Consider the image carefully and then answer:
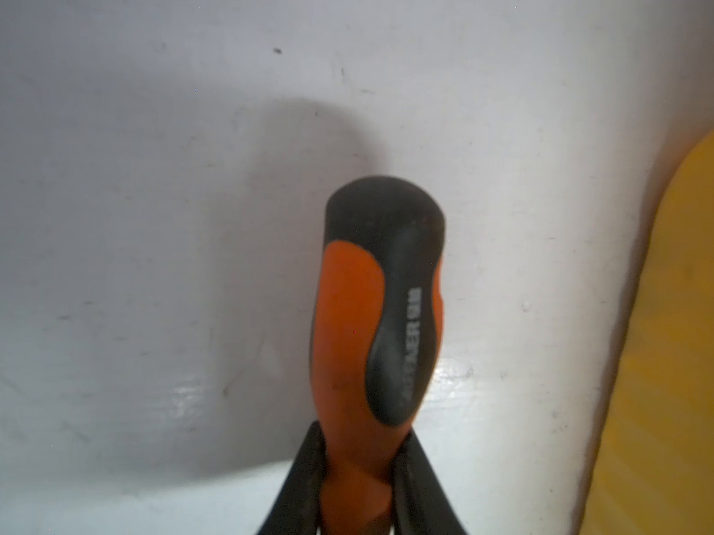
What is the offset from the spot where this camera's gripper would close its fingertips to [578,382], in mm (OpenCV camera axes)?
(85, -8, 19)

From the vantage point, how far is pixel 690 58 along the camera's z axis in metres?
0.094

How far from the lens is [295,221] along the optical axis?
0.080 meters

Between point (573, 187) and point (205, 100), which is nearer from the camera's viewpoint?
point (205, 100)

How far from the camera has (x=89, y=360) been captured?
77mm

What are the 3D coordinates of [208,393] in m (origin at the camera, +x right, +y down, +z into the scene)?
(-0.042, 0.033, 0.086)

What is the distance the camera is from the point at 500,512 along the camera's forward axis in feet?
0.401

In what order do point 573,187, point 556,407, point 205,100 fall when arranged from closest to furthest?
point 205,100 < point 573,187 < point 556,407

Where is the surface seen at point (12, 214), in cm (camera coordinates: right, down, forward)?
(-7.7, -1.1, 6.6)

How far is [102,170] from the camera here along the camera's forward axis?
68mm

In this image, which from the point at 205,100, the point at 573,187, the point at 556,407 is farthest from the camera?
the point at 556,407

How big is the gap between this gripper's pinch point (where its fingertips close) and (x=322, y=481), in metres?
0.022

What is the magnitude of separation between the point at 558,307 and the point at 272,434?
0.103 metres

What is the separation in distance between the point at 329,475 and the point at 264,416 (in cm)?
2.9

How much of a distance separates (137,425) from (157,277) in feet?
0.133

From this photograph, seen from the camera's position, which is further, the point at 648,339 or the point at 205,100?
the point at 648,339

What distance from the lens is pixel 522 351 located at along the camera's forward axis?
0.106m

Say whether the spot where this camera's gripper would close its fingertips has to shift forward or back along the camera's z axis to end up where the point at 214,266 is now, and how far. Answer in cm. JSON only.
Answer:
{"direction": "back", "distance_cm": 1.8}

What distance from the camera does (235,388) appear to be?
87 millimetres

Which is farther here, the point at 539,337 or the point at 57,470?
the point at 539,337

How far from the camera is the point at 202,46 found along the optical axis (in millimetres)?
67

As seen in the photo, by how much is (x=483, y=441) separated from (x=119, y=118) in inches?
5.64

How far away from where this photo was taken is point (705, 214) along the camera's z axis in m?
0.085

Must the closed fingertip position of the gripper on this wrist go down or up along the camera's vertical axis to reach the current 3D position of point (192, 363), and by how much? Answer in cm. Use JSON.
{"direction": "up", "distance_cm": 2.4}

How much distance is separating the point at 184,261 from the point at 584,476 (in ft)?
0.565

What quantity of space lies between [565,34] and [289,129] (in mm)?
82

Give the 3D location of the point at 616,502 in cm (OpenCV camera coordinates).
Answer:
(9.5, 8.1, 11.1)
